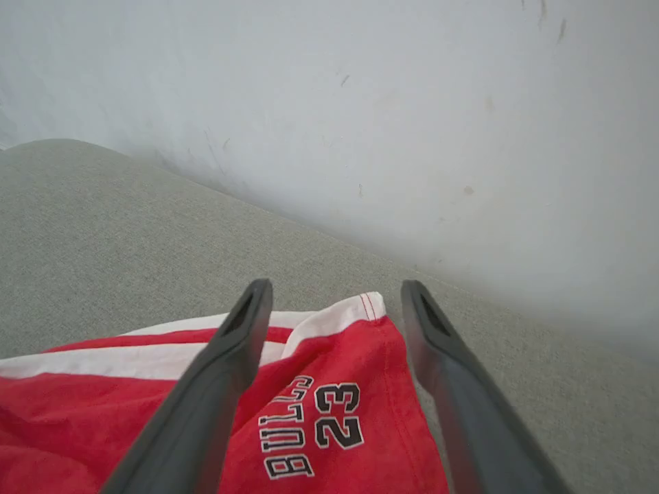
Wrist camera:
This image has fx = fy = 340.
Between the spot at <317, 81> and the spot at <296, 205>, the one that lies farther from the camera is the spot at <296, 205>.
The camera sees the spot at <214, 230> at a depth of 352 mm.
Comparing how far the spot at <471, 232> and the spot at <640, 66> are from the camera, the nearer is the spot at <640, 66>.
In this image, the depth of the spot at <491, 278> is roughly 394 mm.
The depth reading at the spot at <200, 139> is 517 mm.
